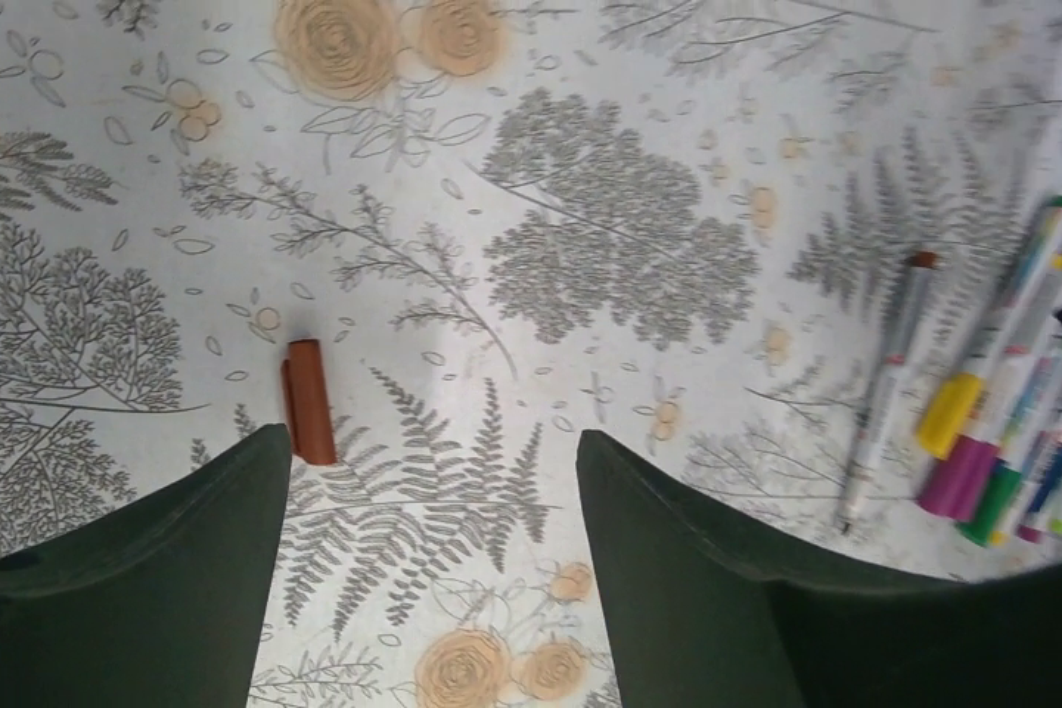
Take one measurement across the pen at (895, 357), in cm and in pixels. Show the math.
Actual size ≈ 13.5 cm
Opposite edges: (843, 531), (928, 251)
Size in the image = sqrt((928 - 843)^2 + (531 - 251)^2) = 293 px
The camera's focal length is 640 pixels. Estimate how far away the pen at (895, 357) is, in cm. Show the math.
Depth = focal length * actual size / size in the image = 640 * 13.5 / 293 = 29.5 cm
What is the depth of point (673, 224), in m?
0.248
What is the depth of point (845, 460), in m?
0.297
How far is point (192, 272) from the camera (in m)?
0.199
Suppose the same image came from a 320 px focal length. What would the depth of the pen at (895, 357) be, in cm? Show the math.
Depth = focal length * actual size / size in the image = 320 * 13.5 / 293 = 14.7 cm
